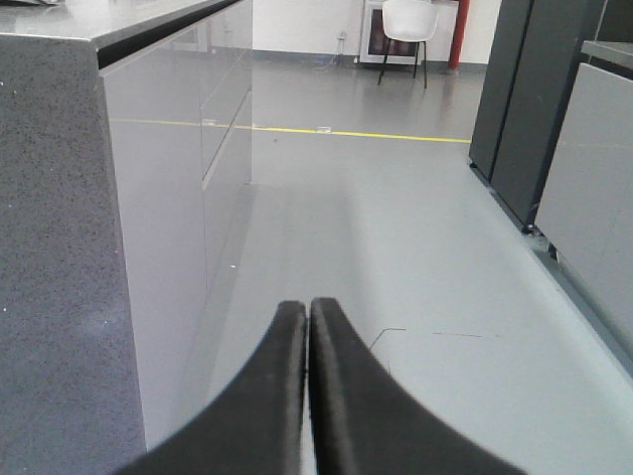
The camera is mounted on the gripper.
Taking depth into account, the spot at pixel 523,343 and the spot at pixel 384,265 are 1.8 ft apart.
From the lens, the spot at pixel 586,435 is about 4.1 ft away.
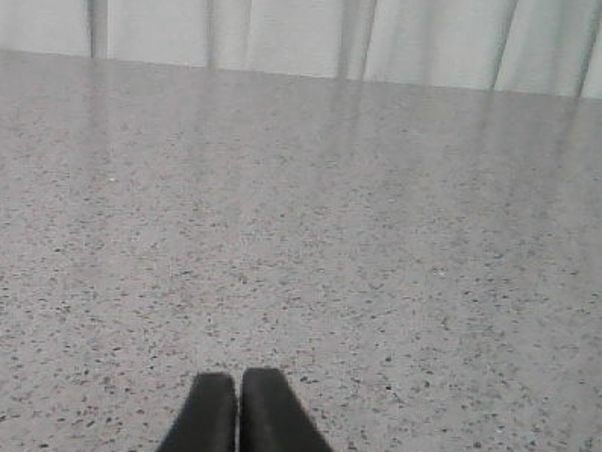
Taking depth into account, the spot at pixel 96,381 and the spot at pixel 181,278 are 0.3 ft apart.
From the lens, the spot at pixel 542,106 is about 2.4 ft away.
